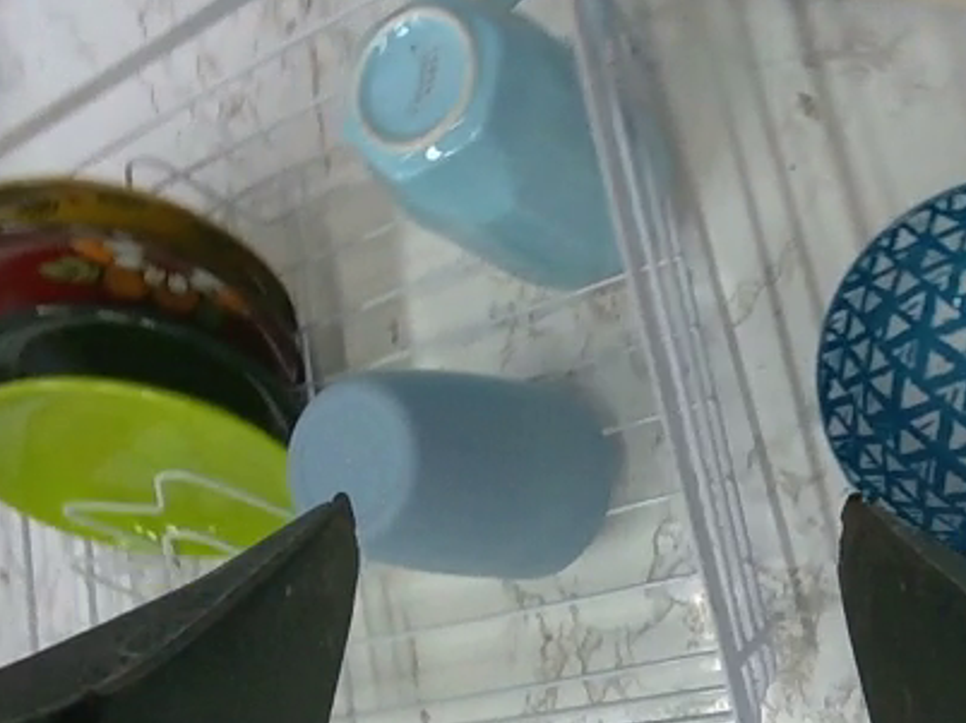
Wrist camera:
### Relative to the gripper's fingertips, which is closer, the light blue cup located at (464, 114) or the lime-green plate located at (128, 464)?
the light blue cup

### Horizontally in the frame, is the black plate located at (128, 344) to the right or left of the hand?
left

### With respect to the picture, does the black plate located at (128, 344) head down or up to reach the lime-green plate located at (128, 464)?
down

